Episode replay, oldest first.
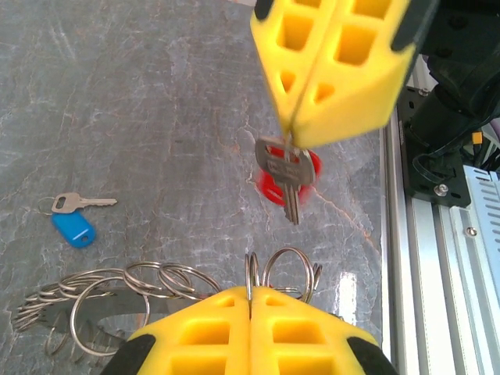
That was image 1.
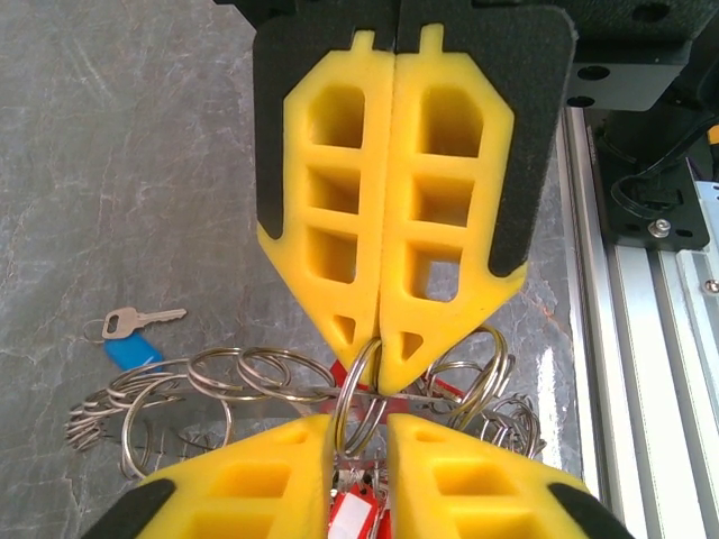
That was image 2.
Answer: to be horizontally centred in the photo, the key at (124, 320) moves right.
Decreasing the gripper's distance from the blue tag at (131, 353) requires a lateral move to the left.
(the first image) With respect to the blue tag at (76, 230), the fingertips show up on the right side of the frame.
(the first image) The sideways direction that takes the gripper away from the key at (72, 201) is right.
